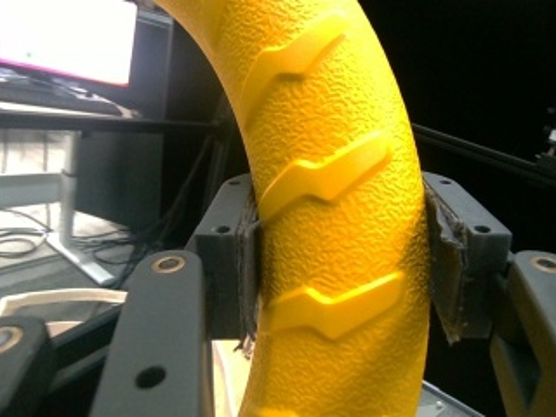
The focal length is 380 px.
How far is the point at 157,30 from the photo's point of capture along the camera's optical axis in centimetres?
165.4

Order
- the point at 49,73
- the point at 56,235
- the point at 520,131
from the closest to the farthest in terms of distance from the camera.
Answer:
1. the point at 520,131
2. the point at 49,73
3. the point at 56,235

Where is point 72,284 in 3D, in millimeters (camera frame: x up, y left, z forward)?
(-334, 902, 1745)

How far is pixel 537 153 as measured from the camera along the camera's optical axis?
0.99 metres

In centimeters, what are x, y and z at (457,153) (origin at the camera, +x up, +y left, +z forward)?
(16.7, -54.8, 110.0)

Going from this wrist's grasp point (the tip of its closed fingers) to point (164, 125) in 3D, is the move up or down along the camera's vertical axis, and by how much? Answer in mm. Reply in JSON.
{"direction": "up", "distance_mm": 275}

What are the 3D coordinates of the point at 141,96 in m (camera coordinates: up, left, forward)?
(0.505, 0.609, 1.759)

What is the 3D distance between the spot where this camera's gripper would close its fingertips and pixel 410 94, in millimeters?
1179

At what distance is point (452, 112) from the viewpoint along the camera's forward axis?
3.595 feet

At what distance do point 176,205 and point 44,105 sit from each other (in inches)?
26.13

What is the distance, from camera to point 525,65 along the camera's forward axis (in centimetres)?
96.6

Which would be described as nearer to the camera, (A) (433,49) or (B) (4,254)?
(A) (433,49)

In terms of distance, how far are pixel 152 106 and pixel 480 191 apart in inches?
55.13

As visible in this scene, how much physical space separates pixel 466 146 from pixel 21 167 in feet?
6.39

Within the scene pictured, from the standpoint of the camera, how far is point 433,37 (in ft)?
3.56

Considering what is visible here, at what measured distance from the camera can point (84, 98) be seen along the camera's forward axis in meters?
1.68

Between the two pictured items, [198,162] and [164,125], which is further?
[198,162]

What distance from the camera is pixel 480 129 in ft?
3.49

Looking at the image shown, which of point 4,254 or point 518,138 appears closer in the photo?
point 518,138

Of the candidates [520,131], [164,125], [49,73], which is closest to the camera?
[520,131]

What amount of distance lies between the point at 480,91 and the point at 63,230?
1.94 metres

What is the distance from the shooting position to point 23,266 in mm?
1771

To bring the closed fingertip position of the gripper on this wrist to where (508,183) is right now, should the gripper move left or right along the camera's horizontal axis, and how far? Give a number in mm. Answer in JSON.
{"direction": "right", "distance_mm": 656}

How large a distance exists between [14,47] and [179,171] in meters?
0.75

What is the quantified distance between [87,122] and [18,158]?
1.09 meters

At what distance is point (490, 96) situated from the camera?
1.03 metres

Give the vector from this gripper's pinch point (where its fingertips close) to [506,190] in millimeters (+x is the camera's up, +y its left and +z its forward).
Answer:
(49, -654, 936)
